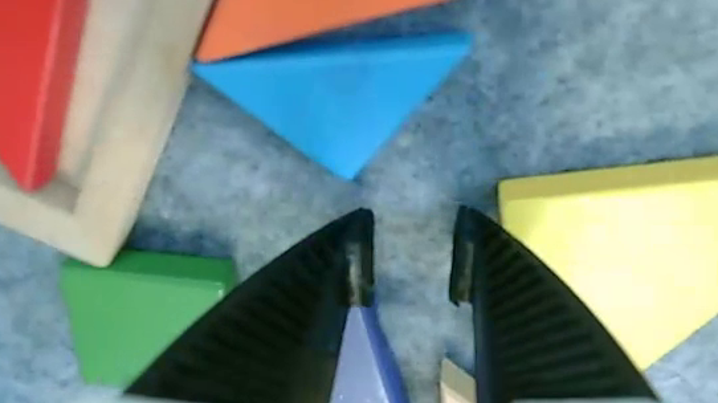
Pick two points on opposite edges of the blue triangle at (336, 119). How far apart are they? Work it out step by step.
Actual span ≈ 2.4 cm
Edges: (331, 44), (341, 175)
Span in pixels = √((341 − 331)² + (175 − 44)²) = 131 px
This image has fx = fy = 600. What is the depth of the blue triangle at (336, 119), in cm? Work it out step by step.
Distance = focal length × actual span ÷ span in pixels = 600 × 2.4 ÷ 131 = 11.0 cm
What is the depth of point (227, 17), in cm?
9.7
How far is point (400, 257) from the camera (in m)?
0.128
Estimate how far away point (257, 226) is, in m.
0.127
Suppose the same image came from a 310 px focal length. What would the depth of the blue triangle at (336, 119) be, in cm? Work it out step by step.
Distance = focal length × actual span ÷ span in pixels = 310 × 2.4 ÷ 131 = 5.7 cm
